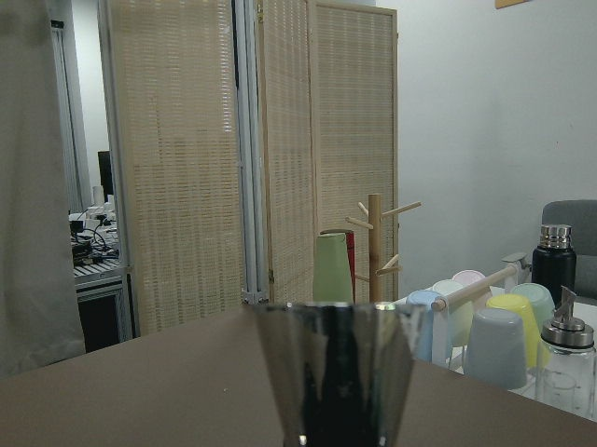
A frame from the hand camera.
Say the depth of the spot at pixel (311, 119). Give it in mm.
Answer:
Around 1619 mm.
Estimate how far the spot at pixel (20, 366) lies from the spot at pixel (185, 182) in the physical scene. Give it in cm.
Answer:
They're about 61.8 cm apart.
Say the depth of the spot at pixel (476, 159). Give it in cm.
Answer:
It's roughly 238.7 cm from the lens.
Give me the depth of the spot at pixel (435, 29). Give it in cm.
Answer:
About 244.9 cm from the camera.
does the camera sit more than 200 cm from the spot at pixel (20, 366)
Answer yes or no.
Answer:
no
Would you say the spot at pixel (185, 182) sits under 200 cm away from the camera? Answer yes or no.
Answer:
yes
